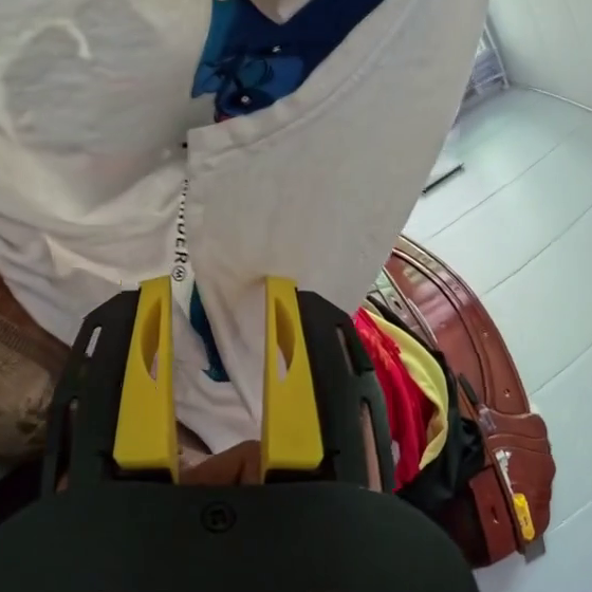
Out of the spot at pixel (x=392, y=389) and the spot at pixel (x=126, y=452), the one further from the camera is the spot at pixel (x=392, y=389).
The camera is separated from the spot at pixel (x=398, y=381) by 61.4 centimeters.
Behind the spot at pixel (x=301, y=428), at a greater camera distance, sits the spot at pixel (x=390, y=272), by 178.8 centimeters.
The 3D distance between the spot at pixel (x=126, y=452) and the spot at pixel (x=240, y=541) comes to 3.3 centimeters.
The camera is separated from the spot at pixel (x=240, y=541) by 4.1 centimeters.
